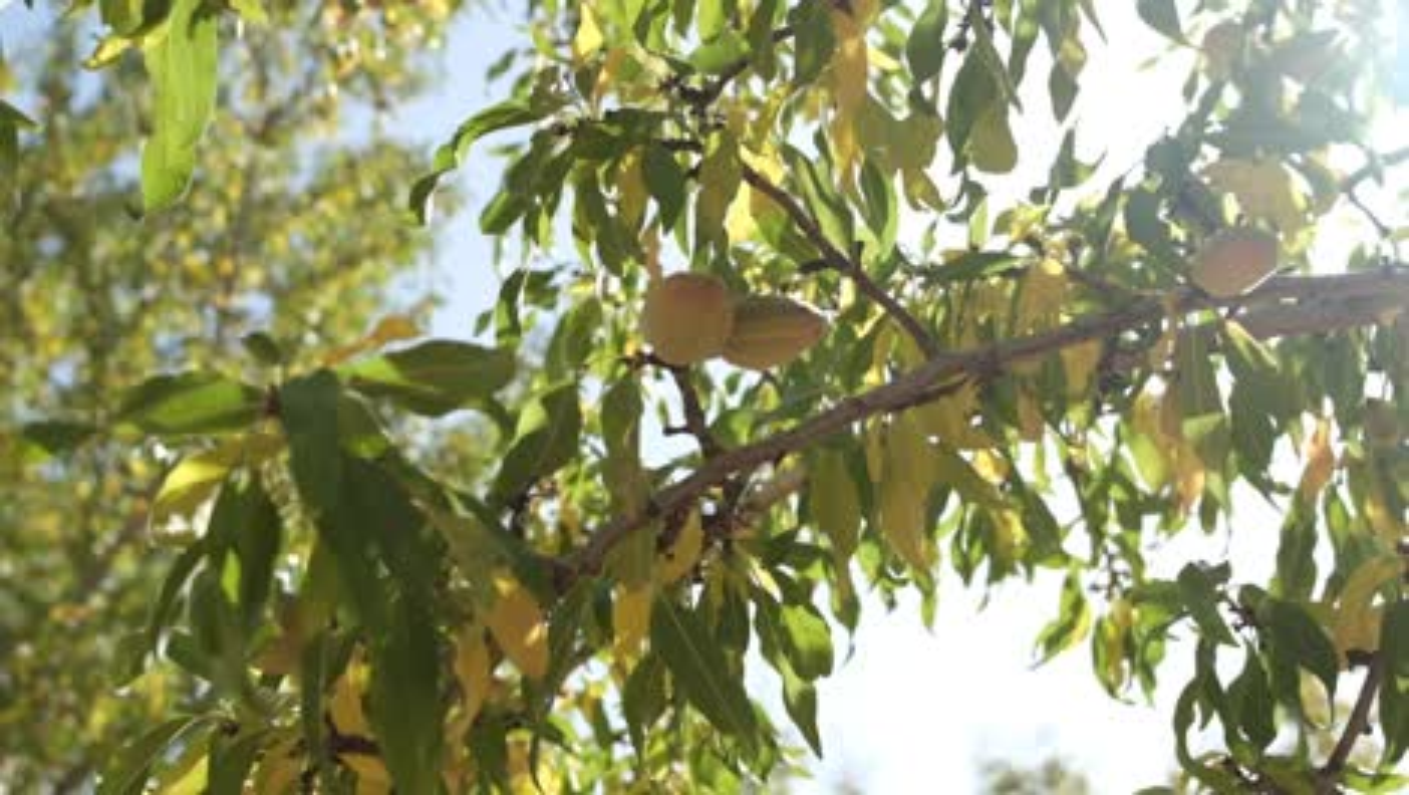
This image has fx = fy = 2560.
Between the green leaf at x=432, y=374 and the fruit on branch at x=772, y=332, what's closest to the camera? The green leaf
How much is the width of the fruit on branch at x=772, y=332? Approximately 1.0in
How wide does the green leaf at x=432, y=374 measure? Approximately 0.8in
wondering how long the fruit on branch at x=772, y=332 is Approximately 1.5in
